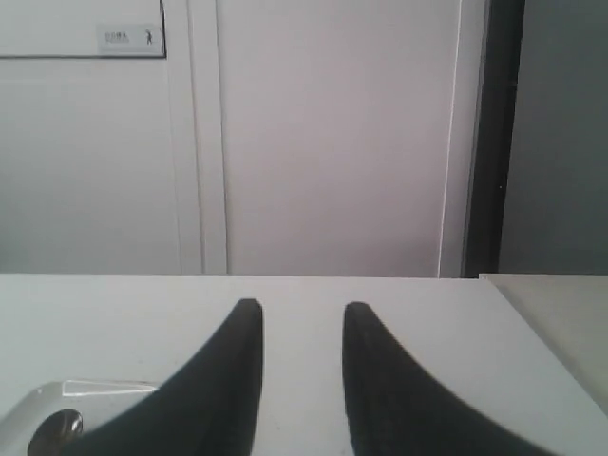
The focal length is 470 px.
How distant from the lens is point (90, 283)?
0.773 metres

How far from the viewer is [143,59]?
3.490 ft

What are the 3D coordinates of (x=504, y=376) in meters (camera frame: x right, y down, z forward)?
(0.210, 0.177, 0.491)

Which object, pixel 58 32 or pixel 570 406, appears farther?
pixel 58 32

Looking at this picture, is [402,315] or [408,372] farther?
[402,315]

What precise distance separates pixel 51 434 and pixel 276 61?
0.854 meters

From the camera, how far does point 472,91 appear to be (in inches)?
42.11

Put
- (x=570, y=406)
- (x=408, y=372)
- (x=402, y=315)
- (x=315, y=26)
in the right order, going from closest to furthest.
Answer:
(x=408, y=372) < (x=570, y=406) < (x=402, y=315) < (x=315, y=26)

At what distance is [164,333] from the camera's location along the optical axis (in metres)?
0.606

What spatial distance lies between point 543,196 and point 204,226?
0.776 metres

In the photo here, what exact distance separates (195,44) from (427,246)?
2.390 ft

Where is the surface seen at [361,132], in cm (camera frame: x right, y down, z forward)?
(13.8, -17.3, 109.9)

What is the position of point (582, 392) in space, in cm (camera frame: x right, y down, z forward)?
(27.4, 18.2, 46.1)

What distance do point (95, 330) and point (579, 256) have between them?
0.929 m

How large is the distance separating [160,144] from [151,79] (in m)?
0.149

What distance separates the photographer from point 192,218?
1.155 m

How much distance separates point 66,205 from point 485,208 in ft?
3.299

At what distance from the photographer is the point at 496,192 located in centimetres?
109.2

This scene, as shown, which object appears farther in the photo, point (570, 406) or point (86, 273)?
point (86, 273)

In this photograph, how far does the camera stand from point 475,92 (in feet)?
3.508

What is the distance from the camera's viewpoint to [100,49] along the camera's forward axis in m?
1.057

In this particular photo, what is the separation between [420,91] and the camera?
1.073m

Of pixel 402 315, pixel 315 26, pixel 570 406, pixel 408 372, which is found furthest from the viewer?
pixel 315 26
